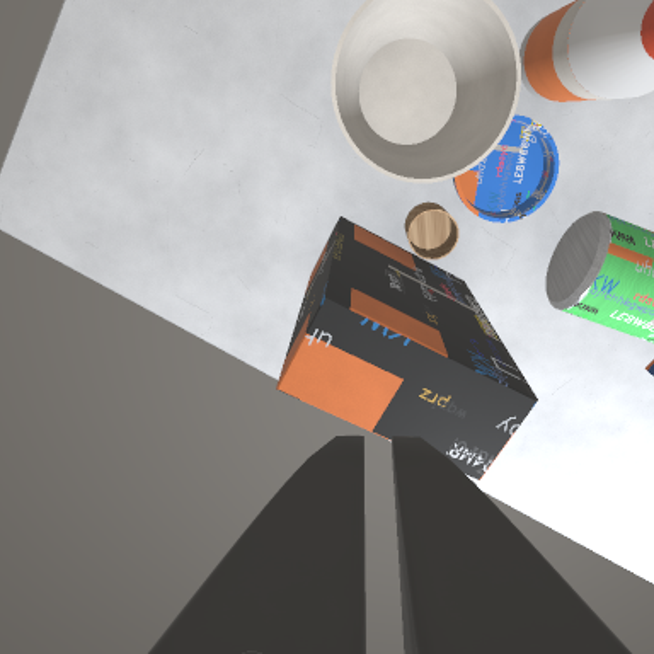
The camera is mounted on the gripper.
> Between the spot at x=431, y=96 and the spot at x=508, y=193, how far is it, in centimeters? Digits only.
9.0
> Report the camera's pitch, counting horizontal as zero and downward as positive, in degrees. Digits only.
68
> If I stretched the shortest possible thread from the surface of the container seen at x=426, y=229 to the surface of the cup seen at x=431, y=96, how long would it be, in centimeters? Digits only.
3.4
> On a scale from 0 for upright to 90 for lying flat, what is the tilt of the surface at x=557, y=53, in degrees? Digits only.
0
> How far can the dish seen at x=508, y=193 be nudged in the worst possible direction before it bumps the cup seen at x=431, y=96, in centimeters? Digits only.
0.8
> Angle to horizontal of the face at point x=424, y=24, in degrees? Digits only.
81
